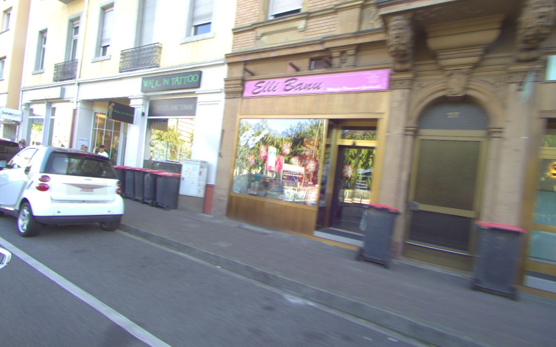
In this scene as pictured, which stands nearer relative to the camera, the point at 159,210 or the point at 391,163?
the point at 391,163

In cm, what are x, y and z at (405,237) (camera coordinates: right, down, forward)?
(263, 114, 597)

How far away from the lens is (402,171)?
578 cm

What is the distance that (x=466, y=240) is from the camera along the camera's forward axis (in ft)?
17.9

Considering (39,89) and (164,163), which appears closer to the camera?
(164,163)

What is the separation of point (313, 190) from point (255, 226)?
1.77 meters

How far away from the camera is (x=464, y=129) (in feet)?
18.2

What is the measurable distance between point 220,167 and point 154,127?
4.48 metres

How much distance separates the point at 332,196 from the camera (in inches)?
285

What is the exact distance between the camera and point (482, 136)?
212 inches

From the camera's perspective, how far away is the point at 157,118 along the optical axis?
1036cm

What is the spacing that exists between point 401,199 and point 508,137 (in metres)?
2.02

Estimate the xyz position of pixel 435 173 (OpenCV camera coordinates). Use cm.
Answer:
(315, -16, 577)

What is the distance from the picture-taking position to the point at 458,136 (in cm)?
557

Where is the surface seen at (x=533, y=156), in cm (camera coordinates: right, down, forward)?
(417, -40, 469)

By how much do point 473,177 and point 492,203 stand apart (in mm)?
585

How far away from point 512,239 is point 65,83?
1729cm

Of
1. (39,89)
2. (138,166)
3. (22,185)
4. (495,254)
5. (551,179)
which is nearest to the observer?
(495,254)

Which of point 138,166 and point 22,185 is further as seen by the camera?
point 138,166

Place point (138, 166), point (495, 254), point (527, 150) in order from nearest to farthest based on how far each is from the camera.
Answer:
point (495, 254) → point (527, 150) → point (138, 166)

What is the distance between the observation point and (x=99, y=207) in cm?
552

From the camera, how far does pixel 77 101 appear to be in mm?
12959

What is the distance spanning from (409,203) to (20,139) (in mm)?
20699
